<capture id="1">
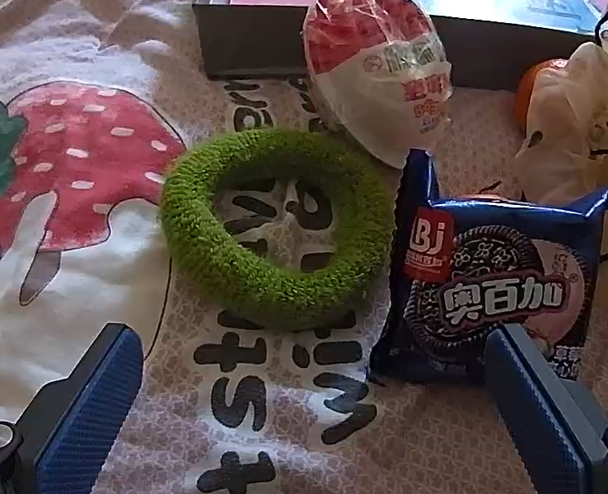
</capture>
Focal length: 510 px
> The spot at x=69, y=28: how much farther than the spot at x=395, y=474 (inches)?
4.8 inches.
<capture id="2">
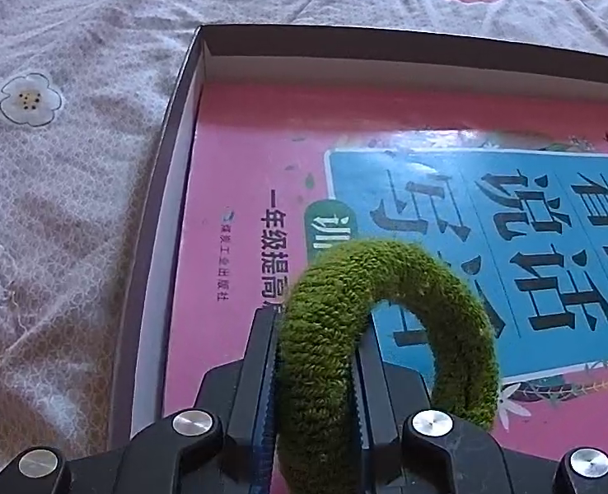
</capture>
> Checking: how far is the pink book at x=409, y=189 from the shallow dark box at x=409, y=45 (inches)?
3.5 inches.
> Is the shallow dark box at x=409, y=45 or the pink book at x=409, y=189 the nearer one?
The pink book.
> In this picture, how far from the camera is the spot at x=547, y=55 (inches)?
9.9 inches.
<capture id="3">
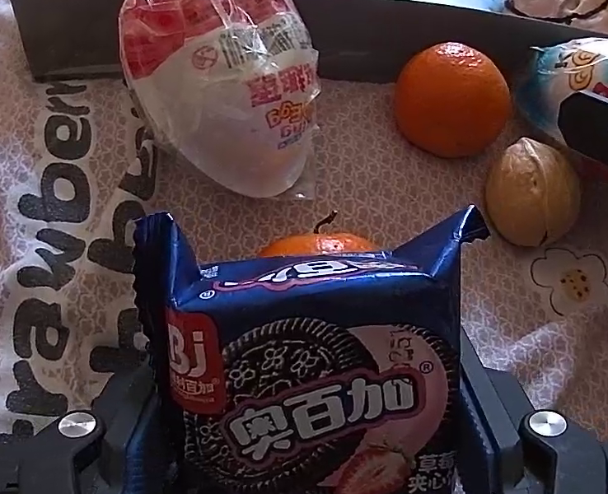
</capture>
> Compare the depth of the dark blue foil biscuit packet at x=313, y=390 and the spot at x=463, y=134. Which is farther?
The spot at x=463, y=134.
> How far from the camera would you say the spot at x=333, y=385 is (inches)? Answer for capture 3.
3.5 inches.
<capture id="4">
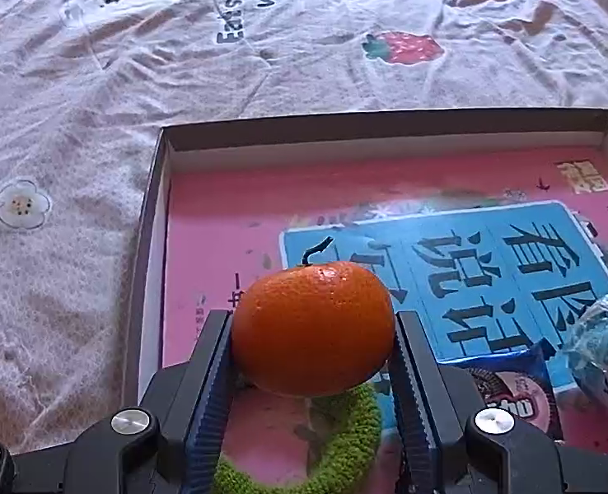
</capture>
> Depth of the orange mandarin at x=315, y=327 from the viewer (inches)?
4.1 inches.
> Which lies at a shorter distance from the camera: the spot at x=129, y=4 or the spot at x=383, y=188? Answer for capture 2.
The spot at x=383, y=188.
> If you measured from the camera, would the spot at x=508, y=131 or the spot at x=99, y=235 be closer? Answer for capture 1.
The spot at x=99, y=235.
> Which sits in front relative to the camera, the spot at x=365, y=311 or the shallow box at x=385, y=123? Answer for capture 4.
The spot at x=365, y=311.
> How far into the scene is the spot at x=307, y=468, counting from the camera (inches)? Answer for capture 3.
3.6 inches.
